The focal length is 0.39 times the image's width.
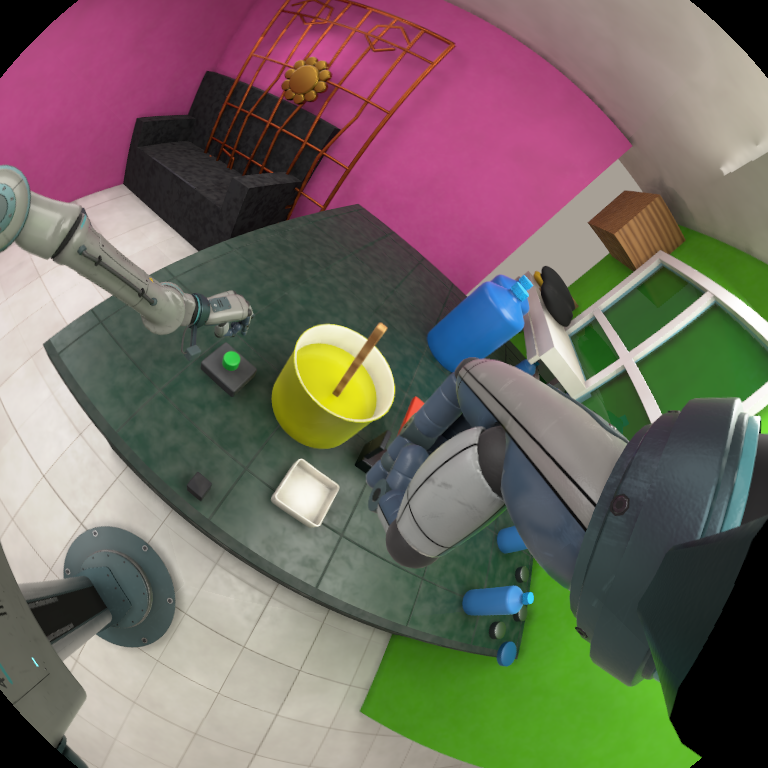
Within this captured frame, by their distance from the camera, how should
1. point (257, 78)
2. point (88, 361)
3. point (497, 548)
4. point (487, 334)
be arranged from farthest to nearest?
point (257, 78), point (487, 334), point (497, 548), point (88, 361)

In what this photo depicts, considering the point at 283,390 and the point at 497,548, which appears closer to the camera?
the point at 283,390

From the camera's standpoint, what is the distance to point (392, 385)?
2.467 ft

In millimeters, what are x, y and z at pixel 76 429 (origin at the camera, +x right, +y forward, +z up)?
(-1460, 846, -216)

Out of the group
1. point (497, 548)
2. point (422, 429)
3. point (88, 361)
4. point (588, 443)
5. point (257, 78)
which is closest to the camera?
point (588, 443)

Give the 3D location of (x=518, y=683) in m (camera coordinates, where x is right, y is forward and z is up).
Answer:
(0.478, 0.580, -1.064)

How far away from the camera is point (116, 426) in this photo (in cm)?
45.1

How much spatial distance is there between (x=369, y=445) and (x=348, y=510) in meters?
0.183

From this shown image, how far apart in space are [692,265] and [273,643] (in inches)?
120.60

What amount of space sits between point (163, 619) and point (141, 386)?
40.49 inches

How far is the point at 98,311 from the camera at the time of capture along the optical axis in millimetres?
510

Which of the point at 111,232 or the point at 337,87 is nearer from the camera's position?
the point at 337,87

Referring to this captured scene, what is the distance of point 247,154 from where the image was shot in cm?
176.9

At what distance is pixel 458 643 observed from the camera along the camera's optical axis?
0.625m

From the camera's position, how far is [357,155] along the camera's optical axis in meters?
1.581

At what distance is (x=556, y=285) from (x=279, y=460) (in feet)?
5.978

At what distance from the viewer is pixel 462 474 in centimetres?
7.8

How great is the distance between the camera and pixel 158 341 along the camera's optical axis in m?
0.603

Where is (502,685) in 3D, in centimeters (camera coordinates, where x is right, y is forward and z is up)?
(43.5, 61.3, -110.6)

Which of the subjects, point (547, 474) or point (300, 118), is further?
point (300, 118)

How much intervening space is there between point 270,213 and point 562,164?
2093 mm

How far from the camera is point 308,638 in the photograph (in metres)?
1.023

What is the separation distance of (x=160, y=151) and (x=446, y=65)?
235.5 cm
